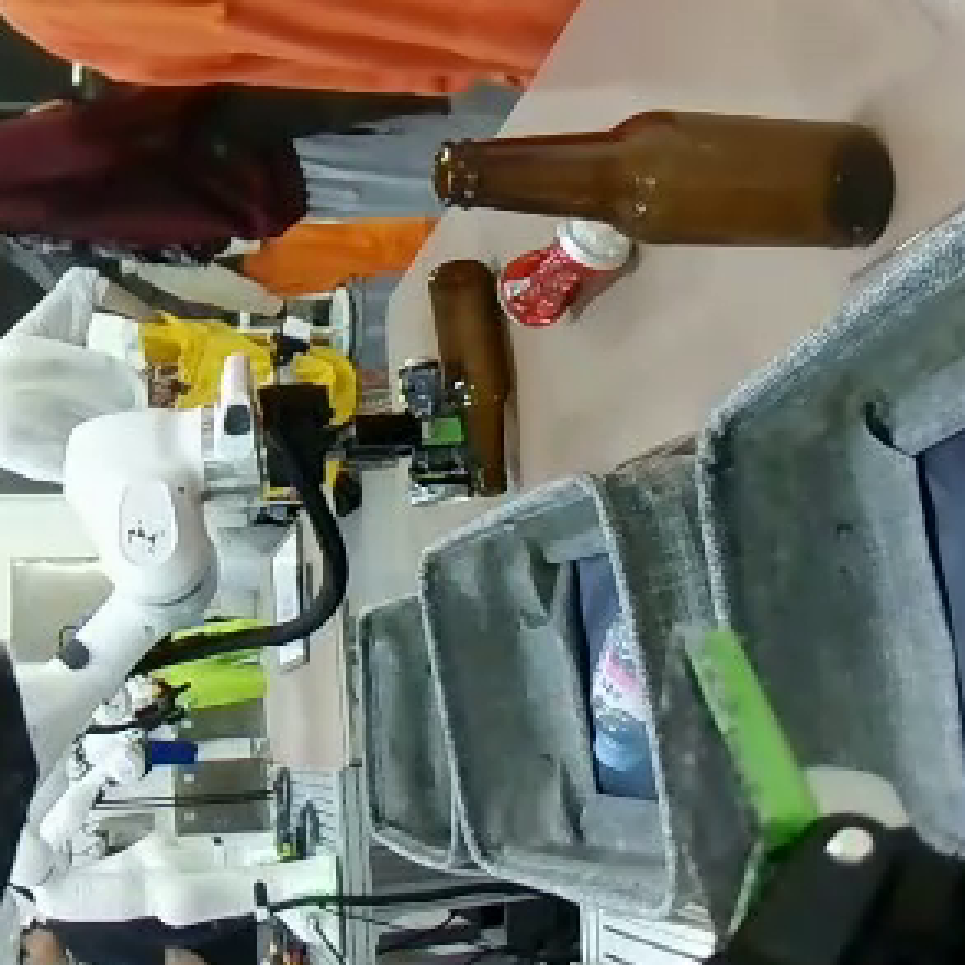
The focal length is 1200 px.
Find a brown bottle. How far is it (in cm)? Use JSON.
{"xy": [663, 179], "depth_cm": 44.1}
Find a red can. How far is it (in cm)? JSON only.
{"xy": [548, 281], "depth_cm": 75.7}
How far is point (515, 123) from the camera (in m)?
0.92
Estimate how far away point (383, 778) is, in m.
1.08
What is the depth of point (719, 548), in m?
0.45
